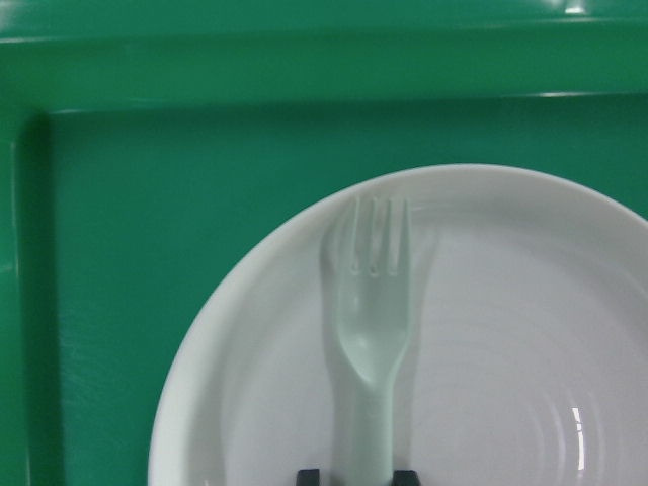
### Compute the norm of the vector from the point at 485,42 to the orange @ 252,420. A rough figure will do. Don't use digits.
Not in this picture

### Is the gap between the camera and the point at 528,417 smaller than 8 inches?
Yes

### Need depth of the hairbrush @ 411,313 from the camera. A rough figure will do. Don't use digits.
Not found

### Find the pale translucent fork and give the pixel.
371,324

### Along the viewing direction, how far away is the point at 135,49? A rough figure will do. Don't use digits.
Five inches

